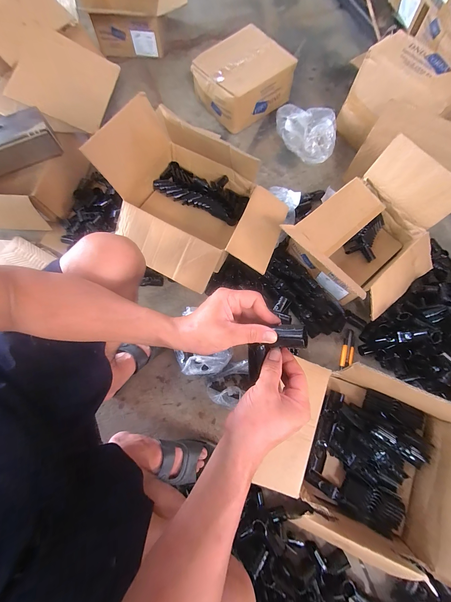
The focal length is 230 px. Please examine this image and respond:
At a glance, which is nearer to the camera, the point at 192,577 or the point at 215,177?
the point at 192,577

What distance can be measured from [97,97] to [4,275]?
1000 mm

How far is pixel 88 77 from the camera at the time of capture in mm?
885

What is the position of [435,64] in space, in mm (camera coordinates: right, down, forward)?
(659, -742, 736)

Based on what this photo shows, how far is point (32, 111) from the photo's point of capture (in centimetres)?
72.5

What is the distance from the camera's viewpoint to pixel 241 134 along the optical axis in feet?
3.238

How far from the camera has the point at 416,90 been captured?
0.749m

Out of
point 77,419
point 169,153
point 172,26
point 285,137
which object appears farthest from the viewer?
point 172,26

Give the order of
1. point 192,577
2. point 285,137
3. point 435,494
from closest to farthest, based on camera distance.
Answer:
point 192,577 → point 435,494 → point 285,137

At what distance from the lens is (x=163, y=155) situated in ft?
2.459

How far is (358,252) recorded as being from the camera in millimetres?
800

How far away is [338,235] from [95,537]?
2.829 feet

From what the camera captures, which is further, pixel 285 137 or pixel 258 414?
pixel 285 137

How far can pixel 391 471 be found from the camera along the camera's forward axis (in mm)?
580

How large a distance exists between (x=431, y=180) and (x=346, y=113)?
457mm

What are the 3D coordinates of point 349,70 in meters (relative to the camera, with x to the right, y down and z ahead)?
(0.581, -1.078, 1.098)

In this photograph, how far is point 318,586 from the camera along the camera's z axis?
1.853ft

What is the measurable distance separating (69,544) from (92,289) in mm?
358

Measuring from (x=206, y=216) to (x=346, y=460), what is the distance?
2.626 feet

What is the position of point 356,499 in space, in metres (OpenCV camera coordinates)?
(0.323, 0.490, 0.580)

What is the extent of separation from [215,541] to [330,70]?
5.480 ft

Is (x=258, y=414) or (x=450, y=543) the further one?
(x=450, y=543)

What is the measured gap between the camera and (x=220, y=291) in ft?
1.042
